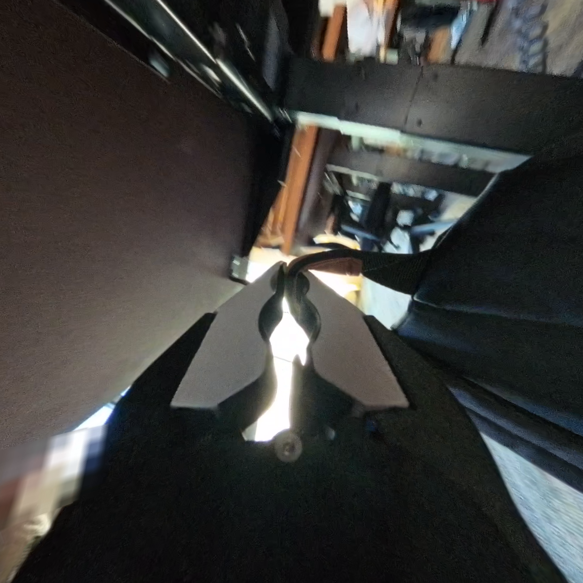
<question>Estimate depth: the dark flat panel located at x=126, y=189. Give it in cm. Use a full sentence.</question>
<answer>The dark flat panel located at x=126, y=189 is at a depth of 23 centimetres.</answer>
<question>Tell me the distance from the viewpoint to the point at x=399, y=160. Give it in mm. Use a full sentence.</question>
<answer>The point at x=399, y=160 lies at roughly 824 millimetres from the camera.</answer>
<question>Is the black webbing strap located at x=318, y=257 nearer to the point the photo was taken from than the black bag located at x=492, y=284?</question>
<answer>Yes.</answer>
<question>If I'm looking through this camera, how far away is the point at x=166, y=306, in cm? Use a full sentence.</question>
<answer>Looking through the camera, the point at x=166, y=306 is about 35 centimetres away.</answer>
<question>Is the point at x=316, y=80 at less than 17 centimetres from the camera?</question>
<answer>No.</answer>
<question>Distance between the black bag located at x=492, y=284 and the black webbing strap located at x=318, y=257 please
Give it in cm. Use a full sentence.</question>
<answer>As the crow flies, the black bag located at x=492, y=284 to the black webbing strap located at x=318, y=257 is 12 centimetres.</answer>
